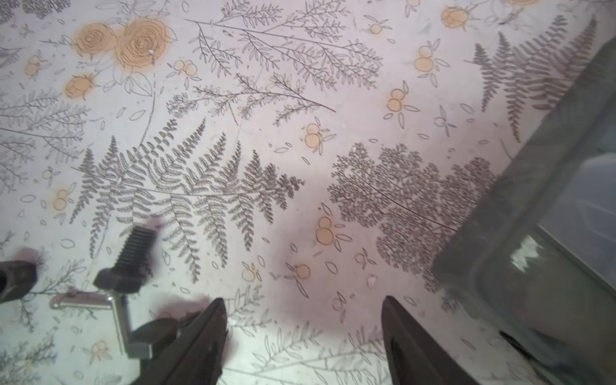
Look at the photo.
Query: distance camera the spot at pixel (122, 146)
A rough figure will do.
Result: around 16 centimeters
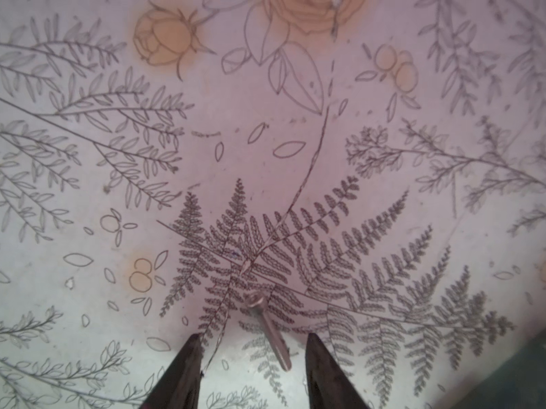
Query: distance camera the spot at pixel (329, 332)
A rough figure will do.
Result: around 10 centimeters
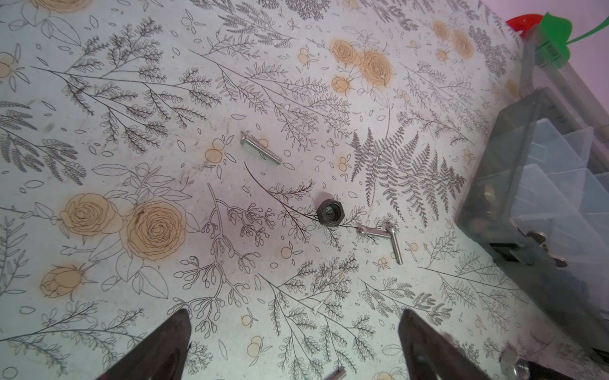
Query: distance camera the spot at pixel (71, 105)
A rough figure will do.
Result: around 15 centimeters
